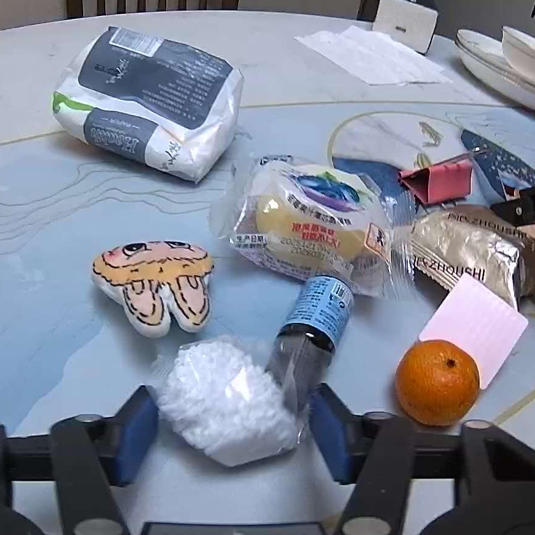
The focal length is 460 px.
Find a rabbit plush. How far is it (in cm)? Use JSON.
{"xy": [156, 286], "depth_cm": 17.8}
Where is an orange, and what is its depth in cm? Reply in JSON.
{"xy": [438, 382], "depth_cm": 16.4}
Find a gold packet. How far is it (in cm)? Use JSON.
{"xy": [464, 252], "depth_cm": 21.9}
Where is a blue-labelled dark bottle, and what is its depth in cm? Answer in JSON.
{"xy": [315, 320], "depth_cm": 18.0}
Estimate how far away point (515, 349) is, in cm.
21.4
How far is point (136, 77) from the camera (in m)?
0.268
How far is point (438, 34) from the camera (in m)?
2.239
